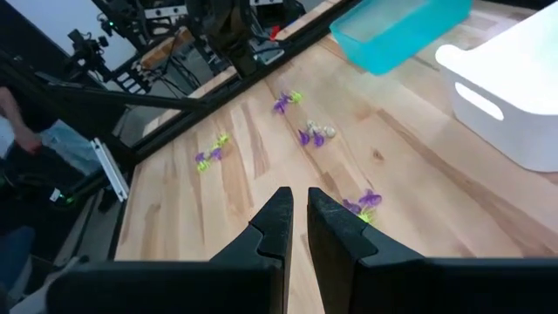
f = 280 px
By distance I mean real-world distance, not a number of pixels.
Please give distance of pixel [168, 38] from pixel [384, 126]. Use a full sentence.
As the crow flies, pixel [168, 38] to pixel [384, 126] is 155.5 cm.

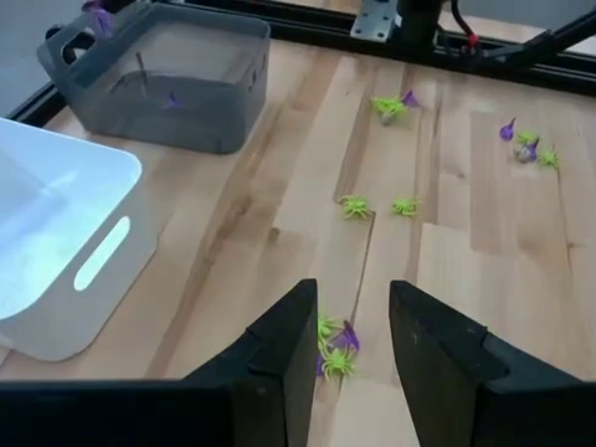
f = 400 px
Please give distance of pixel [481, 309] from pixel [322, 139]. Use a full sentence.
As the crow flies, pixel [481, 309] to pixel [322, 139] is 23.3 cm.

